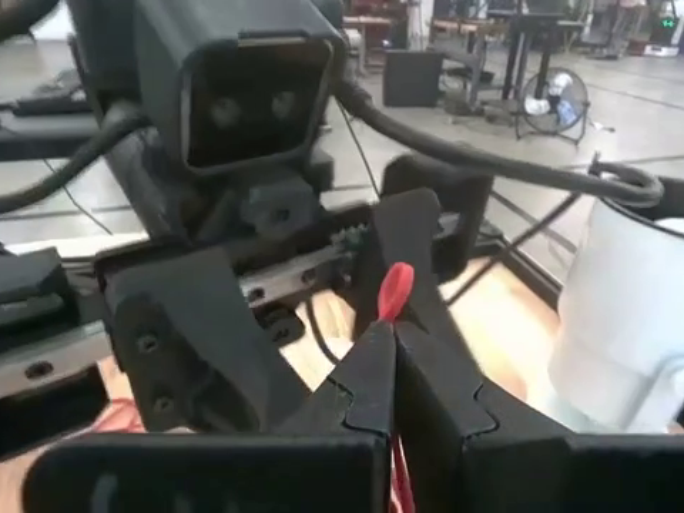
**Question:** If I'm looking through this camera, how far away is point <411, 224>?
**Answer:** 15.2 centimeters.

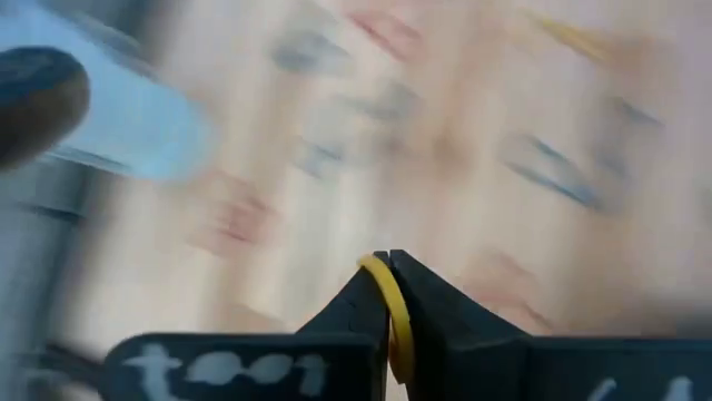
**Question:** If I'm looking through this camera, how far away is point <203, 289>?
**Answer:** 36.1 centimeters.

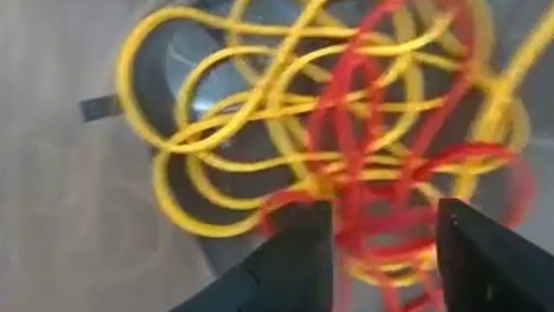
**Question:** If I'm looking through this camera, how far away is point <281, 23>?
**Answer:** 13.4 centimeters.

